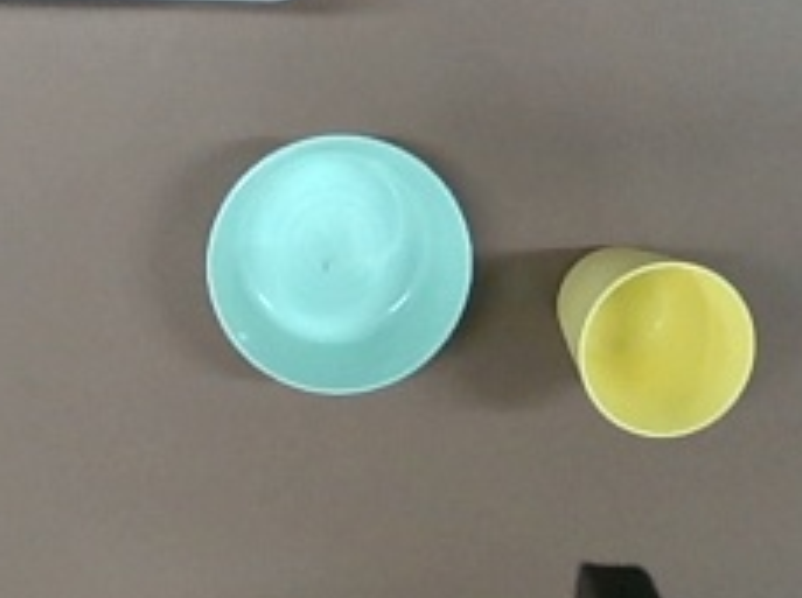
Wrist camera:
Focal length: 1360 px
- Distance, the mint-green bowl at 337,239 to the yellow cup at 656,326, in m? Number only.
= 0.154
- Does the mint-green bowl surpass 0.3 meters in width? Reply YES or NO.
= NO
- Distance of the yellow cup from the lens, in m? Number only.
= 0.629
